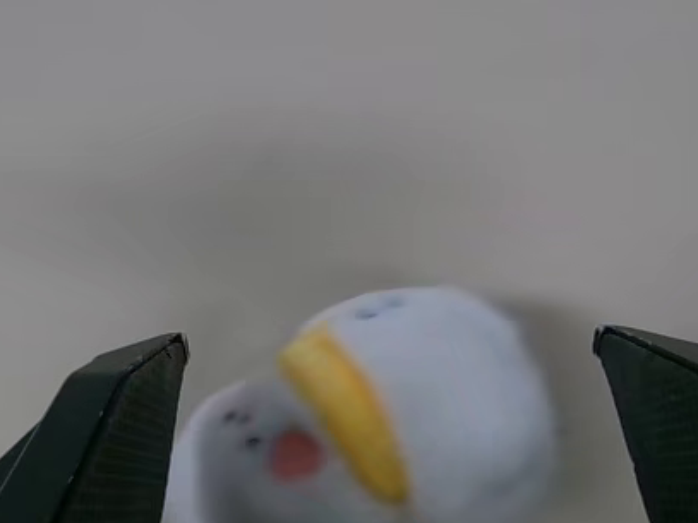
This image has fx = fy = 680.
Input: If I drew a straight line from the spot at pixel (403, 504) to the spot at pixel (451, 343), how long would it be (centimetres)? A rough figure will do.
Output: Close to 3 centimetres.
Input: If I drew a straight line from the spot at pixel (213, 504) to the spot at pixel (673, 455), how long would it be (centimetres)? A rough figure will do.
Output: Close to 7 centimetres.
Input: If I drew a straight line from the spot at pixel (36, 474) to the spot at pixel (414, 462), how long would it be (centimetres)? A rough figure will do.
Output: Close to 6 centimetres.
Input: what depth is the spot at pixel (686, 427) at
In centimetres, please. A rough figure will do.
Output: The camera is 8 centimetres from the spot at pixel (686, 427).
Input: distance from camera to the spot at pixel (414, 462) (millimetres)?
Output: 109 millimetres, roughly.
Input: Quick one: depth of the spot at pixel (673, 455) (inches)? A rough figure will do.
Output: I'd say 3 inches.
